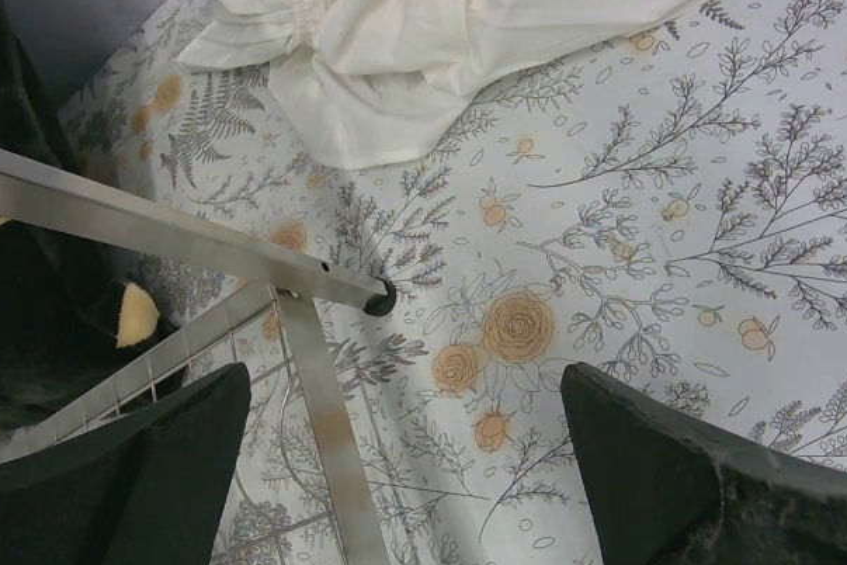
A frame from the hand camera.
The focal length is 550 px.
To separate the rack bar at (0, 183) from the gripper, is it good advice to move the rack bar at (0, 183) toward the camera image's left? yes
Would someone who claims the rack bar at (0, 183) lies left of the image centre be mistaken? no
